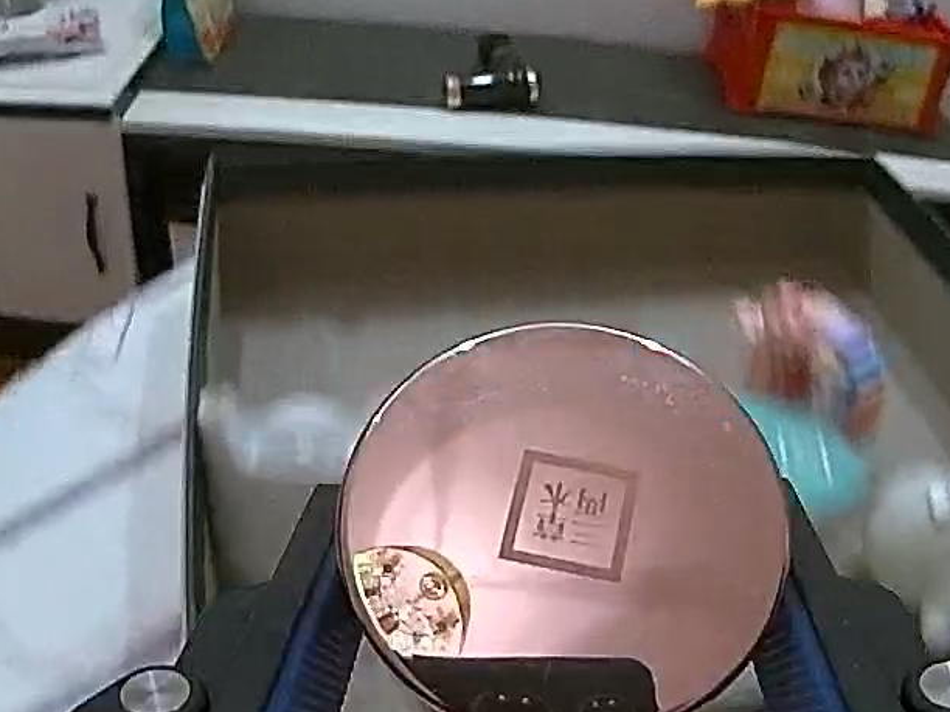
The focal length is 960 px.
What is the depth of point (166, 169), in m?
1.135
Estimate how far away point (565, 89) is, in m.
1.288
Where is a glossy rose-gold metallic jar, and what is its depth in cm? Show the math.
Location: (561, 511)
Edges: (359, 613), (769, 458)
Span in pixels = sqrt((769 - 359)^2 + (613 - 458)^2) = 438 px
Real span: about 4.4 cm
Depth = focal length * real span / span in pixels = 960 * 4.4 / 438 = 9.6 cm
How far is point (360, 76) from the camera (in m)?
1.252
